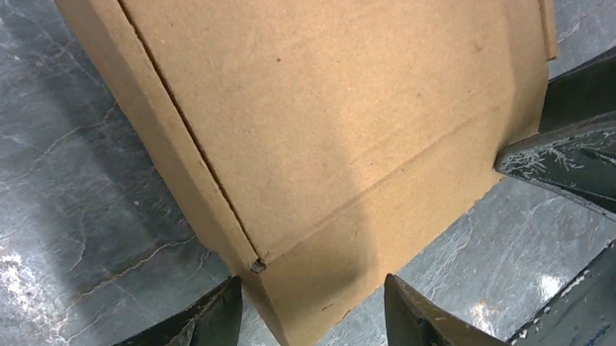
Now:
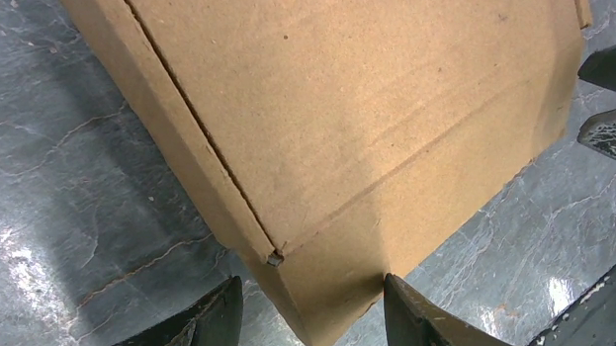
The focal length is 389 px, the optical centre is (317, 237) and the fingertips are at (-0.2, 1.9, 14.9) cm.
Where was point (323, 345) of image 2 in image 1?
out of view
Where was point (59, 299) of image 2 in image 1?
[49, 301]
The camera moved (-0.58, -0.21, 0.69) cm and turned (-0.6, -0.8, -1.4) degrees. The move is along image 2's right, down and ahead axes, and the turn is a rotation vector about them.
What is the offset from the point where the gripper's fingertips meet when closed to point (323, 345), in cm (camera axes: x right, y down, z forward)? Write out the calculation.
In image 1: out of view, so can't triangulate
Depth by eye ≈ 13.8 cm
Right of the camera = (x - centre x) × depth / focal length = (323 - 317) × 13.8 / 389 = 0.2 cm
Down from the camera = (y - centre y) × depth / focal length = (345 - 237) × 13.8 / 389 = 3.8 cm
From the fingertips = (right, down, depth) - fingertips = (0.2, 3.8, 13.8) - (-0.2, 1.9, 14.9) = (0.4, 1.9, -1.1) cm
Between the fingers? yes
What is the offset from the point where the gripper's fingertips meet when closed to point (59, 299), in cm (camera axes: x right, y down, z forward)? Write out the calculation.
In image 1: (49, 301)
Lens distortion: small
Corrected for the turn = (49, 301) rotated by (0.6, 0.8, 1.4) degrees = (56, 290)
Shift in y = 290 - 299 = -9 px, too small to triangulate
Depth by eye ≈ 12.9 cm
Right of the camera ≈ -8.7 cm
Down from the camera ≈ 2.1 cm
From the fingertips = (right, down, depth) - fingertips = (-8.7, 2.1, 12.9) - (-0.2, 1.9, 14.9) = (-8.5, 0.2, -2.0) cm
Between the fingers? no
